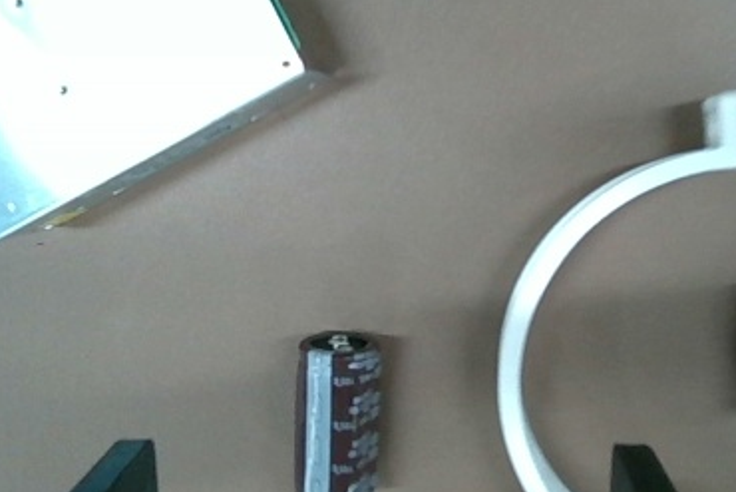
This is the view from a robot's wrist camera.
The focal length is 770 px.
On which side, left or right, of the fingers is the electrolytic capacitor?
left
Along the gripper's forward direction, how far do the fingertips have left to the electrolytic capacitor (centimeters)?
10.9
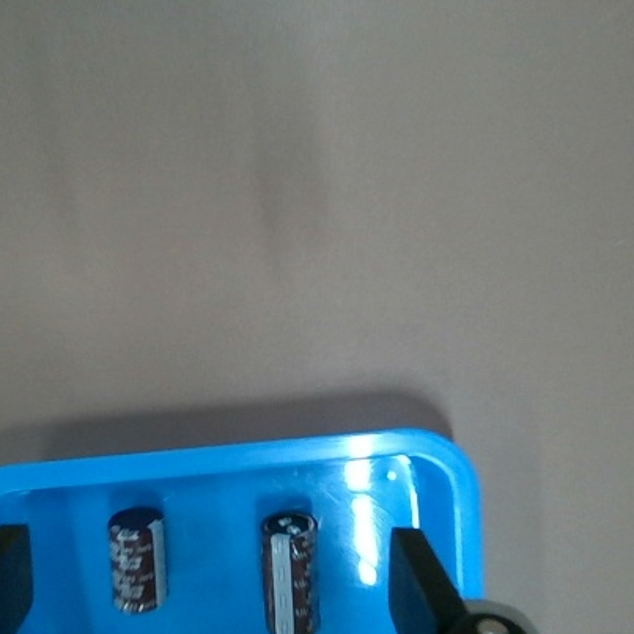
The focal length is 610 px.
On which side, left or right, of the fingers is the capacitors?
left
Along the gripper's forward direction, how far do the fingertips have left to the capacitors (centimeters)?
13.9
